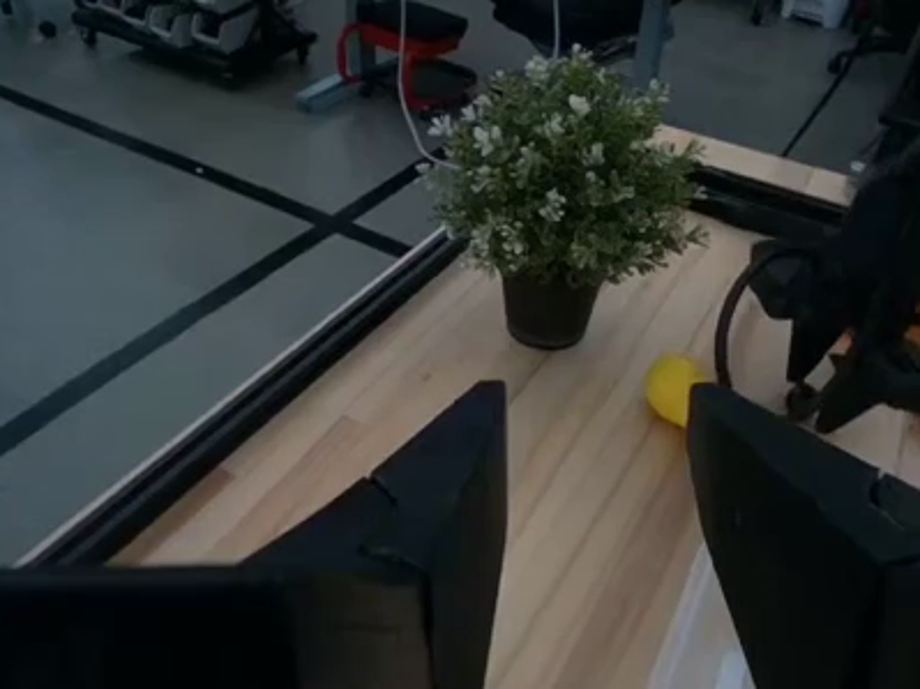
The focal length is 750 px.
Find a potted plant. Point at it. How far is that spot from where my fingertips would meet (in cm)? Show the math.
Where the fingertips would meet: at (602, 423), depth ≈ 11.0 cm
Potted plant: at (561, 185), depth ≈ 47.0 cm
Ahead = object depth - fingertip depth = 47.0 - 11.0 = 36.0 cm
Right of the fingertips ≈ 0.7 cm
Down from the fingertips ≈ -8.6 cm
Distance = √(ahead² + right² + down²) = √(36.0² + 0.7² + (-8.6)²) = 37.0 cm
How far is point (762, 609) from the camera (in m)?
0.082
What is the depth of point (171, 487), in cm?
45.2
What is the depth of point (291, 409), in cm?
52.3
